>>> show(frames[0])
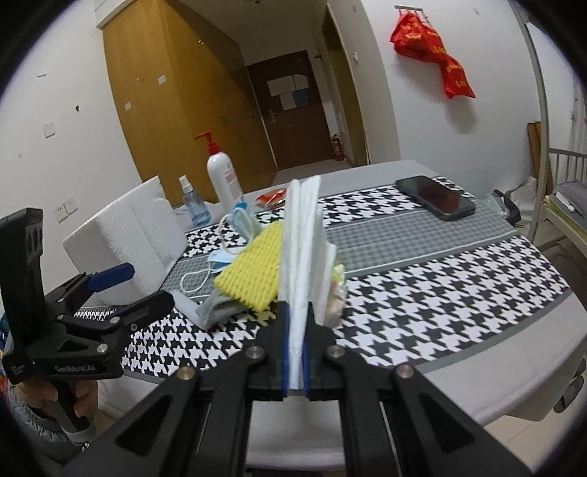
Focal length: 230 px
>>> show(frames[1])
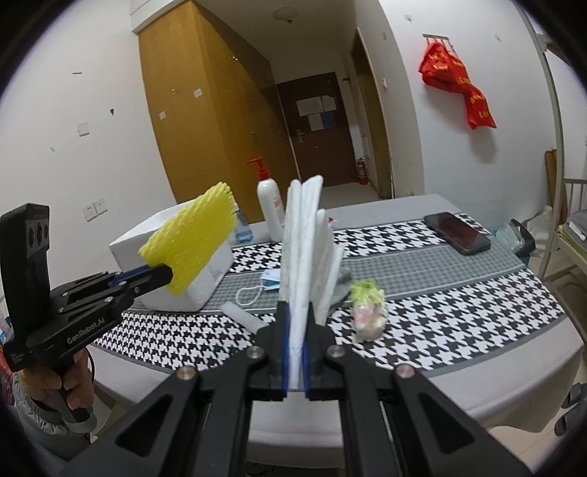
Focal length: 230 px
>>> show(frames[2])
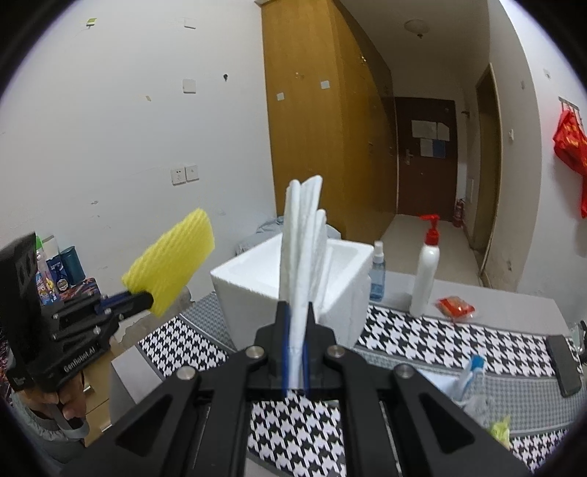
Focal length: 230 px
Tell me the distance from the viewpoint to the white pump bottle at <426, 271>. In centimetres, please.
34.9 cm.

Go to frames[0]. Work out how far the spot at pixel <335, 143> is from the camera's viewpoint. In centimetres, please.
340.9 cm.

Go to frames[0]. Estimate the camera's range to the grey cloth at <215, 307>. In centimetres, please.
22.1 cm.

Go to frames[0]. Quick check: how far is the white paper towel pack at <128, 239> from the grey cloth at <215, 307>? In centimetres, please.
19.3 cm.

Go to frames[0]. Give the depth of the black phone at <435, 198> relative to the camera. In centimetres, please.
30.8 cm.

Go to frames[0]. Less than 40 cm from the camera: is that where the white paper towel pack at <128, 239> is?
Yep.

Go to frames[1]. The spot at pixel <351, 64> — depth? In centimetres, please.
219.8 cm.

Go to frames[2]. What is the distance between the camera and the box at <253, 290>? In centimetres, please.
24.5 cm.

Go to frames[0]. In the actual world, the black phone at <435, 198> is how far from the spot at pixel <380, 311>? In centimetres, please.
23.6 cm.

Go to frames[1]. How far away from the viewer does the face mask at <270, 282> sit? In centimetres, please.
37.2 cm.

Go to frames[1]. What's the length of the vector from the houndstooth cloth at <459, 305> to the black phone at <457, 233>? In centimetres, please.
18.4 cm.

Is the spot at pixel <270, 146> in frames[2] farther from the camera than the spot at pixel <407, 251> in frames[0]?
Yep.

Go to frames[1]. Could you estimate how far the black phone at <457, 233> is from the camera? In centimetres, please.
34.7 cm.

